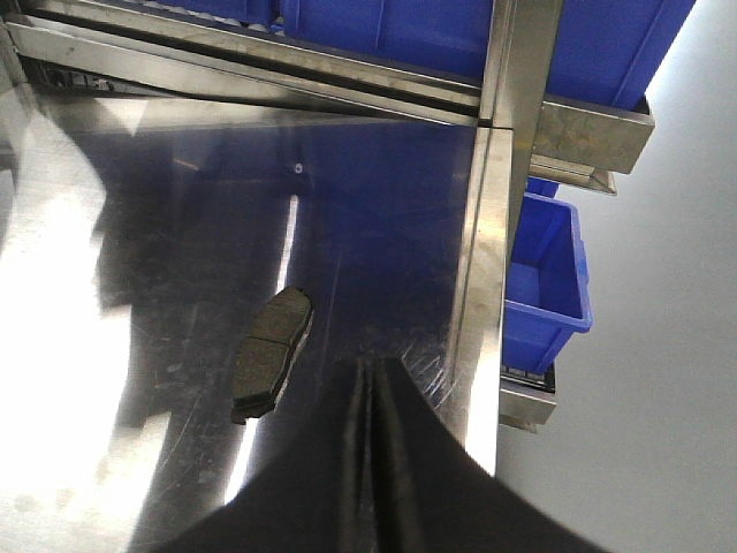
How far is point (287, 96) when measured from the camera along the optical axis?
673mm

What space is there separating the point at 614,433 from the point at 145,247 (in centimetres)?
111.9

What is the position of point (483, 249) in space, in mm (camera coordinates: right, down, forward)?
(98, -7, 484)

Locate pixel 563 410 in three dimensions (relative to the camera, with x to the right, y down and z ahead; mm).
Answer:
(439, 344, 1285)

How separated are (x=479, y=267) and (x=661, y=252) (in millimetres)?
1438

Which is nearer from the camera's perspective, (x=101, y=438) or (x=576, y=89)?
(x=101, y=438)

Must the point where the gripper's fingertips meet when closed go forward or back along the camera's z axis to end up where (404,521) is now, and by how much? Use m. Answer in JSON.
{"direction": "back", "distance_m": 0.056}

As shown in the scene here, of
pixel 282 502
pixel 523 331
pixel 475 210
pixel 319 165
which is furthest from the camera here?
pixel 523 331

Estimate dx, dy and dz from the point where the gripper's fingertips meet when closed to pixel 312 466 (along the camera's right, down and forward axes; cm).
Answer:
(-0.7, -0.2, -4.4)

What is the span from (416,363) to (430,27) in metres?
0.447

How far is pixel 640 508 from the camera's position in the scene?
1.130 metres

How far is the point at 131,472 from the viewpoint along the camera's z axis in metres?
0.331

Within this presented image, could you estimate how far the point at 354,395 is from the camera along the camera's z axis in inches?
3.88

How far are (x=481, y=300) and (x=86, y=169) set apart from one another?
1.336 ft

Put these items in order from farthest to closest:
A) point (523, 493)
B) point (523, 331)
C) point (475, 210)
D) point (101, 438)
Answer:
point (523, 493), point (523, 331), point (475, 210), point (101, 438)

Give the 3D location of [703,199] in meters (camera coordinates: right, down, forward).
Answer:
(1.088, -0.187, 1.866)

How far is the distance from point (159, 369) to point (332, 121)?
0.362 metres

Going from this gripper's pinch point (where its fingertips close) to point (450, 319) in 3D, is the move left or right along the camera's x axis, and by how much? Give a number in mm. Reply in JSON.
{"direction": "right", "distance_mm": 62}

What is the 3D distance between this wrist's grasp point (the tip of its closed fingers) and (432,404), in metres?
0.259

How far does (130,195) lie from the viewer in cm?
53.8

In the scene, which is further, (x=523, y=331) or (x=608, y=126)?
(x=523, y=331)

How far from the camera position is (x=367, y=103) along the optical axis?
666 millimetres

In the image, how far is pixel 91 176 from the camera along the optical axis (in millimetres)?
562

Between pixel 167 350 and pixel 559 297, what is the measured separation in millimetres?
892

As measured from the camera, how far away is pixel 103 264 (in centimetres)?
46.5

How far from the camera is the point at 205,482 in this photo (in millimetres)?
328

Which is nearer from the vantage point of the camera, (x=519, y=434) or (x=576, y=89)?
(x=576, y=89)
